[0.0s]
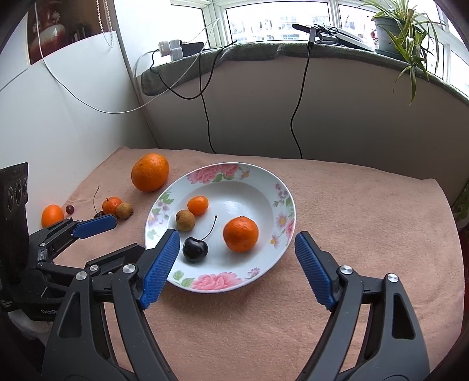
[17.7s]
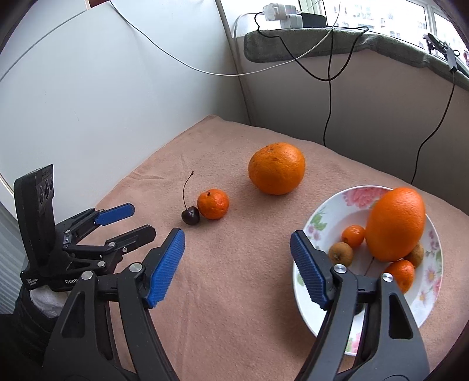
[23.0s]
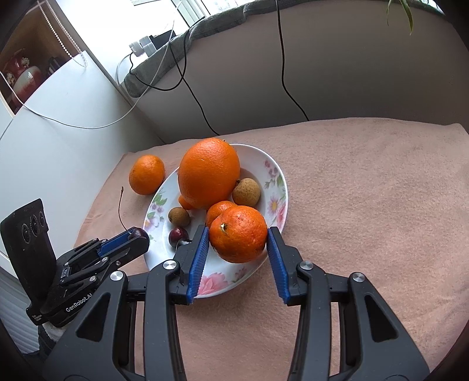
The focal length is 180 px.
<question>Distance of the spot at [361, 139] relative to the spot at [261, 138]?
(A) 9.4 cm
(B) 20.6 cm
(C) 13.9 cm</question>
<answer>C</answer>
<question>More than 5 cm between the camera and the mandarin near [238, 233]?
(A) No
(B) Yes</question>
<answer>B</answer>
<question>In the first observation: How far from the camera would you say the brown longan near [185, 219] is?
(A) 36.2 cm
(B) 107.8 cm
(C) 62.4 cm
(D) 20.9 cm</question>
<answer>D</answer>
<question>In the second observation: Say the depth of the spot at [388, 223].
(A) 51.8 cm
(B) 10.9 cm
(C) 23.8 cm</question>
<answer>B</answer>
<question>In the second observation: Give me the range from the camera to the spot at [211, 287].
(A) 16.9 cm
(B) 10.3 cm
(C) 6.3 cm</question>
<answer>A</answer>
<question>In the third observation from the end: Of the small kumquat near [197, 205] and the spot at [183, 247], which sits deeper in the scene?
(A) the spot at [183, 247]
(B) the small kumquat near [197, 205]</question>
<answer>B</answer>
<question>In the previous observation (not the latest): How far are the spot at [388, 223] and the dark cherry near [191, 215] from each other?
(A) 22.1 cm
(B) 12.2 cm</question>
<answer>A</answer>
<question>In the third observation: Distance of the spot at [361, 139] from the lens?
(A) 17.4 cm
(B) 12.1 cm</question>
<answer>A</answer>
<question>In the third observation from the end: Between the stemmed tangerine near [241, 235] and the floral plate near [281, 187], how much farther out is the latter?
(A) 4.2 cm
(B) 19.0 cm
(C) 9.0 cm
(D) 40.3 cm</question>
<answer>A</answer>
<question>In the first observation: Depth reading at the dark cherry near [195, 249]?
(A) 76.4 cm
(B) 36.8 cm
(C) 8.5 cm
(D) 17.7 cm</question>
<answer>D</answer>
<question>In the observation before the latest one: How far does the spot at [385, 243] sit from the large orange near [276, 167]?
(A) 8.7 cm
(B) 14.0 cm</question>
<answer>B</answer>
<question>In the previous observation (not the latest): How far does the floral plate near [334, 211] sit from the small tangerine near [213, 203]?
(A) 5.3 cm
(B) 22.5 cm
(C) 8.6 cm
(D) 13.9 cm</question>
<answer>D</answer>
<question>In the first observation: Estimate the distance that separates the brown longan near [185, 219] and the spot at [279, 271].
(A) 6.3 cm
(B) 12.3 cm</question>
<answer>B</answer>
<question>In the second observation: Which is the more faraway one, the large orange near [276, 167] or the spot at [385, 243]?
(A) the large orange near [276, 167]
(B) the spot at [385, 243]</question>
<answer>A</answer>
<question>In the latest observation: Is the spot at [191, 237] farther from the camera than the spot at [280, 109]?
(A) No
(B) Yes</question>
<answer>A</answer>
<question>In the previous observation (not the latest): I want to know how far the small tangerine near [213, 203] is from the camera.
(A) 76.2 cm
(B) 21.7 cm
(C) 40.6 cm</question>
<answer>B</answer>
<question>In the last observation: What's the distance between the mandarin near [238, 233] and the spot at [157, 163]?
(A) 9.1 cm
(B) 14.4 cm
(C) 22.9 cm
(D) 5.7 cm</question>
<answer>C</answer>
